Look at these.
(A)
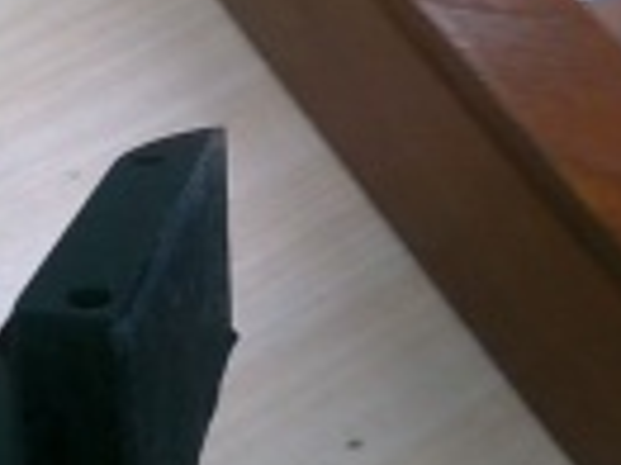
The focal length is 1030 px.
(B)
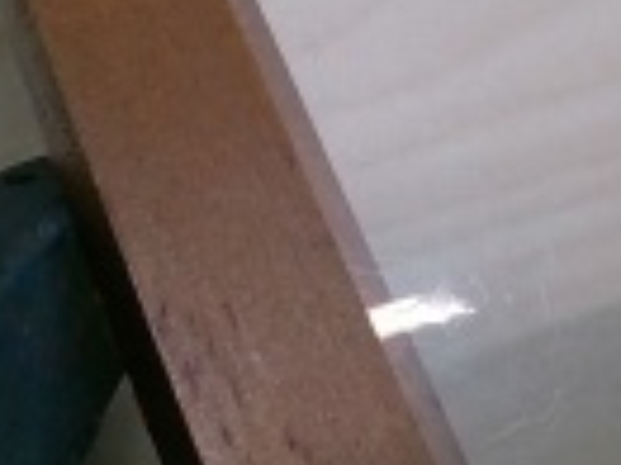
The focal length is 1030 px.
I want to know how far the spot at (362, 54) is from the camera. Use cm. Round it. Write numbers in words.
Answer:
fourteen centimetres
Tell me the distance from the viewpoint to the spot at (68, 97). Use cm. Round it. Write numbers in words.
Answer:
eight centimetres
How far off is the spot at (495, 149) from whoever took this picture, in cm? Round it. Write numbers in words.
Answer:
fifteen centimetres
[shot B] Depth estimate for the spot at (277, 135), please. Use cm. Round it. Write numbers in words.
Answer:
eight centimetres
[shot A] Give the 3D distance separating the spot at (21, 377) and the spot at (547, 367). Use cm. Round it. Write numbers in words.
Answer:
eleven centimetres
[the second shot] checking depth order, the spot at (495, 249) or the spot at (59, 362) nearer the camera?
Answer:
the spot at (59, 362)
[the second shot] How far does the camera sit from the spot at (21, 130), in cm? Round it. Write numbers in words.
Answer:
twelve centimetres
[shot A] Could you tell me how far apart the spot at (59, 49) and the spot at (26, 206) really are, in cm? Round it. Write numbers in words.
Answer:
four centimetres
